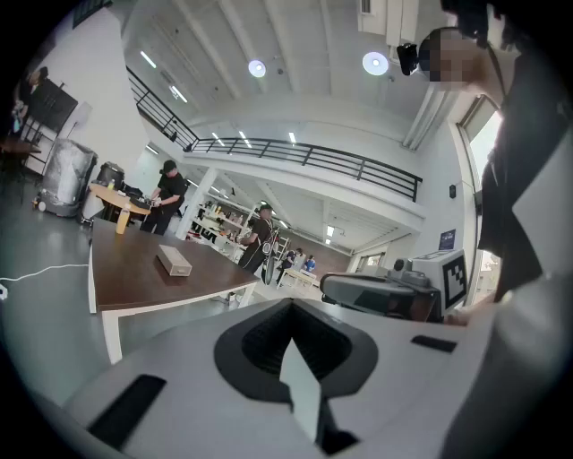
Comparing point (271,127) with the box near (174,261), the nearer to the camera is the box near (174,261).
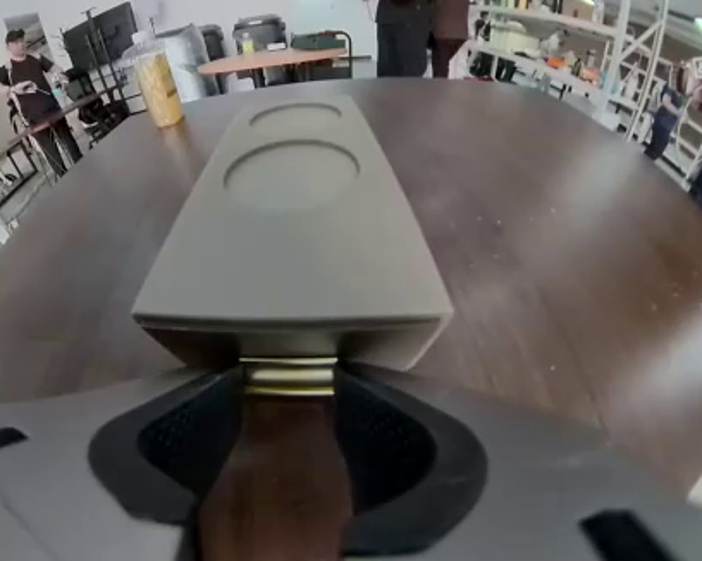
Comparing the brass handle near (289,379) with point (289,61), the nearer to the camera is the brass handle near (289,379).
